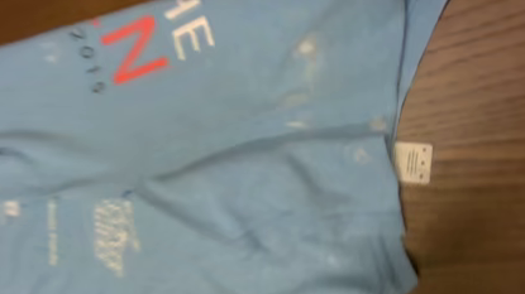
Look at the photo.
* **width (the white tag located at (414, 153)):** 0.022 metres.
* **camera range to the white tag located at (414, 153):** 0.270 metres.
